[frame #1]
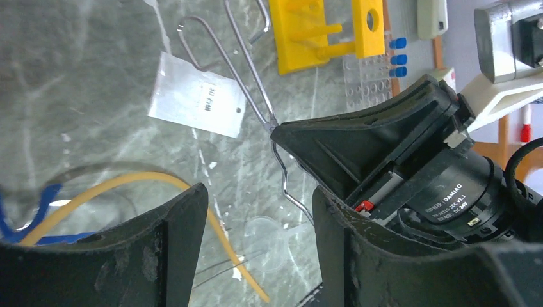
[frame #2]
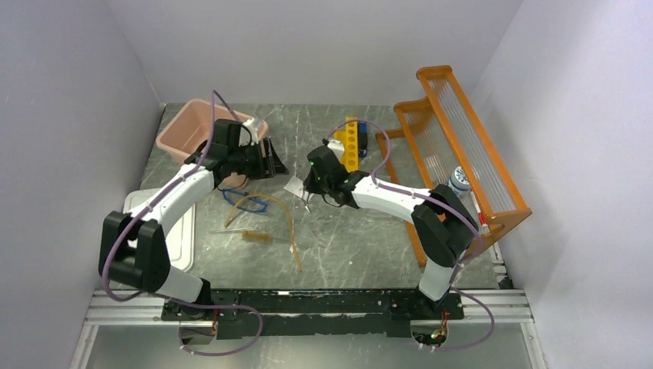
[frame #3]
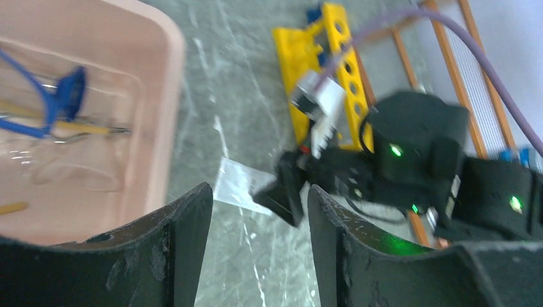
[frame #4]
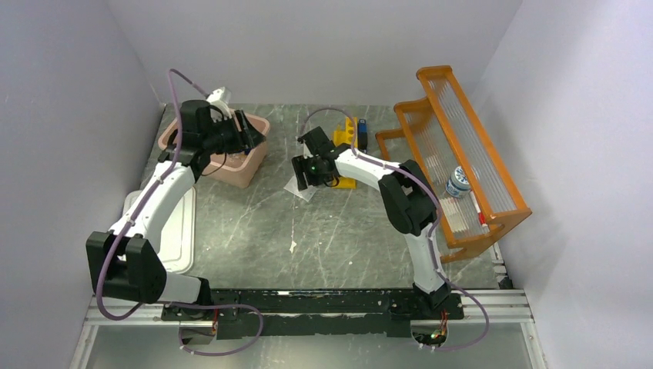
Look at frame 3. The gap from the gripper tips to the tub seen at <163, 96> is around 0.115 m.
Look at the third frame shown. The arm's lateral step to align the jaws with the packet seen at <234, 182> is 0.047 m to the left.
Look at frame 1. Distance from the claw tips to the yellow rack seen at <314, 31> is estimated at 0.212 m.
